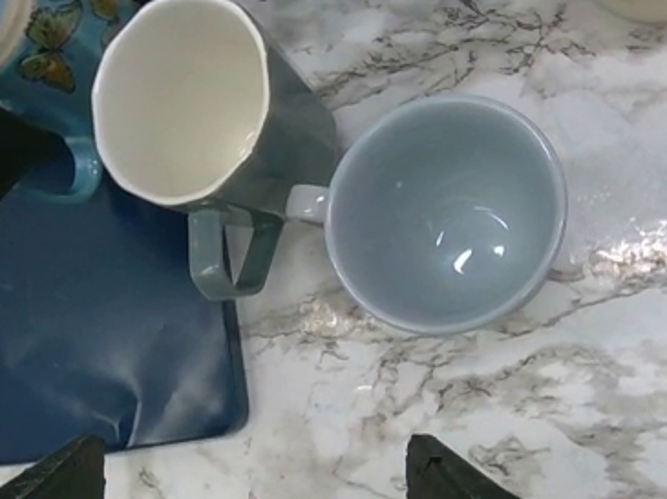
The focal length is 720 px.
Is the claim 'the blue butterfly mug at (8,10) is not on the left side of the photo' correct? Answer: no
Imagine wiping the image blank with a sideways stroke beginning at the right border. Does the blue butterfly mug vanish ahead of the centre point? Answer: no
